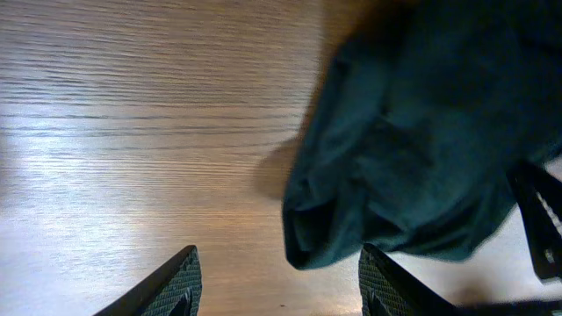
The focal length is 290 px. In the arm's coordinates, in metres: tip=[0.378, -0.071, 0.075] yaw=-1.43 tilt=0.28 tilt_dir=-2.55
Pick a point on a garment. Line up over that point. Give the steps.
Garment: pixel (440, 108)
Where the gripper would land: (261, 120)
Offset right in the picture ≈ 0.101 m
Offset up in the picture ≈ 0.006 m
Picture right, in the arm's axes = (cos(yaw), sin(yaw)) = (cos(-1.43), sin(-1.43)) = (0.140, -0.990)
Picture up, in the arm's axes = (-sin(yaw), cos(yaw)) = (0.990, 0.140)
Move = offset right × picture right + offset up × picture up = 0.101 × (0.140, -0.990) + 0.006 × (0.990, 0.140) = (0.020, -0.099) m
Target = tip + move = (0.378, -0.071) + (0.020, -0.099) = (0.398, -0.170) m
Distance to move = √(0.020² + (-0.099)²) = 0.101 m
Lined up before the move (within 0.02 m)? 0.101 ≥ 0.02, so no
